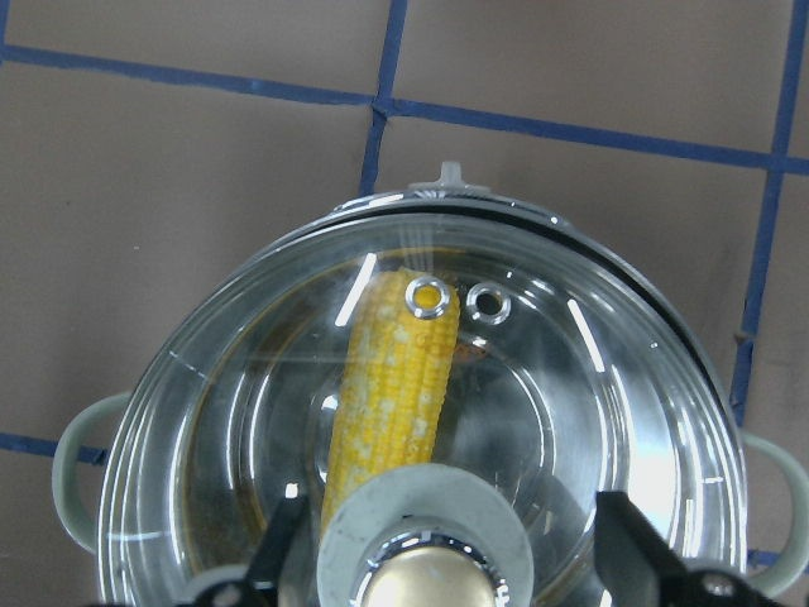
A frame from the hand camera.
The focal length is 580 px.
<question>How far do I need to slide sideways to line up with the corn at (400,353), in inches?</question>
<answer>Left 0.6in.</answer>
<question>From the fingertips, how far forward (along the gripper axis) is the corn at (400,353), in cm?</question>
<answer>Around 10.1cm.</answer>
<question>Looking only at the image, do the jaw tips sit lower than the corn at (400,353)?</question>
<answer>Yes.</answer>
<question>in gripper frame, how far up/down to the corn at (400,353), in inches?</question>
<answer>Up 1.1in.</answer>
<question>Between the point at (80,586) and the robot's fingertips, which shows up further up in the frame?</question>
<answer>The robot's fingertips.</answer>
